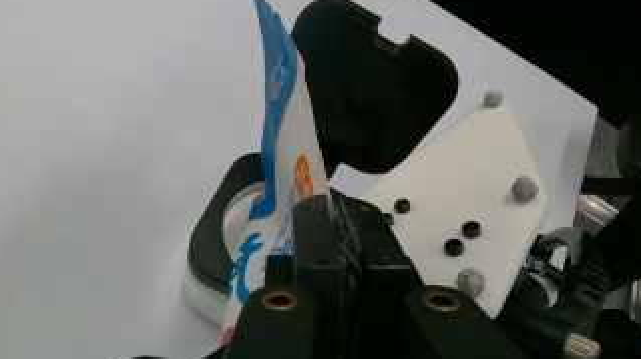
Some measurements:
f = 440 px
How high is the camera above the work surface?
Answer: 26.9 cm
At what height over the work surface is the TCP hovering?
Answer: 17.2 cm
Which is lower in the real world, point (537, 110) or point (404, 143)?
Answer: point (537, 110)
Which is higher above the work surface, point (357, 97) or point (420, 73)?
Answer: point (420, 73)
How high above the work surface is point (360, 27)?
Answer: 15.4 cm
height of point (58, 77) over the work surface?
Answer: 0.0 cm
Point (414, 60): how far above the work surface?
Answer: 15.3 cm
